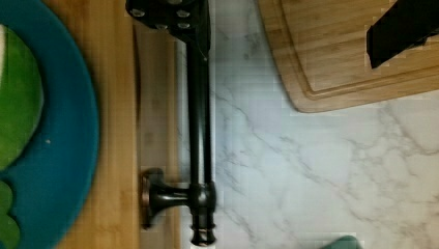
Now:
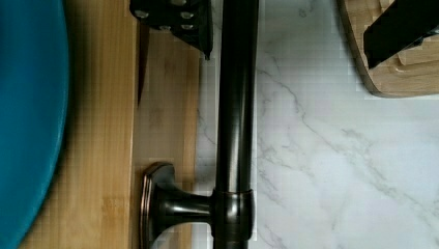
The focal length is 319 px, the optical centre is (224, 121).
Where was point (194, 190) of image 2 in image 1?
[178, 186]
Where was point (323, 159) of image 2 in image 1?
[268, 158]
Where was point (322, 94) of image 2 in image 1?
[264, 113]
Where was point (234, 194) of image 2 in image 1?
[202, 184]
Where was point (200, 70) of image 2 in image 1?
[177, 100]
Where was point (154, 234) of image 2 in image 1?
[153, 213]
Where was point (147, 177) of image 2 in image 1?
[146, 178]
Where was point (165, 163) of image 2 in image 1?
[157, 169]
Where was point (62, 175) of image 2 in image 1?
[94, 180]
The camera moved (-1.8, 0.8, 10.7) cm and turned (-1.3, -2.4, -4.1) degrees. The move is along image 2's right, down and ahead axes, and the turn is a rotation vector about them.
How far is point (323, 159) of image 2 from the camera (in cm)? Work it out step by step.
In image 1: (268, 158)
Lens distortion: small
With the camera's turn undone = (268, 158) rotated by (1.3, 2.4, 4.1) degrees = (279, 154)
Shift in x = 279 - 323 = -44 px
Pixels from centre = 279 - 224 = 55 px
Depth = (focal length * move right - pixels from centre * move ahead) / shift = (319 * (-1.8) - 55 * 10.7) / (-44) = (-574.2 - 588.5) / (-44) = -1162.7 / (-44) = 26.4 cm
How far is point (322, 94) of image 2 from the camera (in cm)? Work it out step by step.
In image 1: (264, 113)
Lens distortion: small
With the camera's turn undone = (264, 113) rotated by (1.3, 2.4, 4.1) degrees = (278, 109)
Shift in x = 278 - 322 = -44 px
Pixels from centre = 278 - 224 = 54 px
Depth = (focal length * move right - pixels from centre * move ahead) / shift = (319 * (-1.8) - 54 * 10.7) / (-44) = (-574.2 - 577.8) / (-44) = -1152 / (-44) = 26.2 cm
